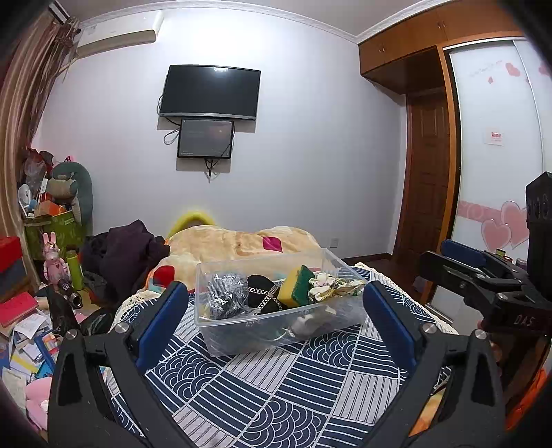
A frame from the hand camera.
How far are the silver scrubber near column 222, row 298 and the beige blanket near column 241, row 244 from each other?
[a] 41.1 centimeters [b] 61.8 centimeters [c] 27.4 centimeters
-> [b]
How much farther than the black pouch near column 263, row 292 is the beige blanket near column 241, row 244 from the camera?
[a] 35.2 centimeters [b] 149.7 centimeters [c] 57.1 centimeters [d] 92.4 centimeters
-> [c]
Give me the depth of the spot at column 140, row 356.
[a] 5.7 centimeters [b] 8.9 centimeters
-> [a]
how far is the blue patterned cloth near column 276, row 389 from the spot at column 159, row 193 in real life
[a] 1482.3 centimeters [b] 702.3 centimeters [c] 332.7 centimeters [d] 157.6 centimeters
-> [d]
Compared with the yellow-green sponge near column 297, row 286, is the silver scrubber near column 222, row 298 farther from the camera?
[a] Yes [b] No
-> [b]
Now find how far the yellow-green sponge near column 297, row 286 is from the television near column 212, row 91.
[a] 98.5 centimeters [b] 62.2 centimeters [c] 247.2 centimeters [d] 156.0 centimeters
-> [d]
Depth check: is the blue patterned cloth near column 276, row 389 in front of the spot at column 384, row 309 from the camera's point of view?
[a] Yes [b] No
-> [b]
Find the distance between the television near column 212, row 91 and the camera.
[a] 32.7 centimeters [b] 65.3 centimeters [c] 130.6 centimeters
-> [c]
